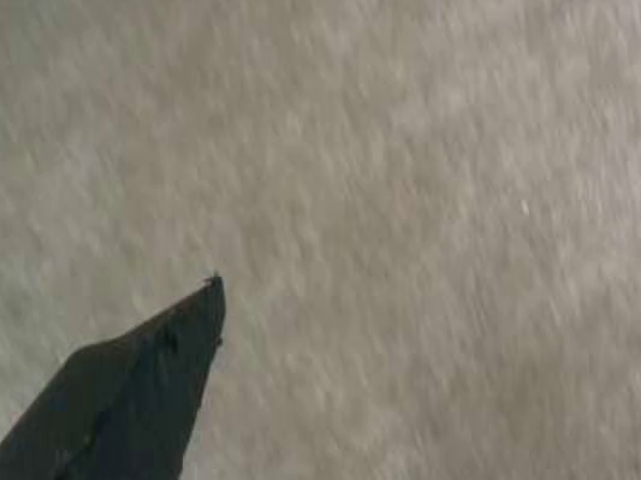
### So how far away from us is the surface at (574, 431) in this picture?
Around 29.2 cm.

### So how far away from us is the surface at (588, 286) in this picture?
Around 31.6 cm.

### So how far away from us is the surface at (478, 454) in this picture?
Around 29.7 cm.

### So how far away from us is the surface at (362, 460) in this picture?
Around 31.5 cm.

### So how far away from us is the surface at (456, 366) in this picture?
Around 31.5 cm.

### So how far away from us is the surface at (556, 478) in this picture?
Around 28.7 cm.

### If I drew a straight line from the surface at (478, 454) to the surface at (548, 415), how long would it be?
Around 4.2 cm.

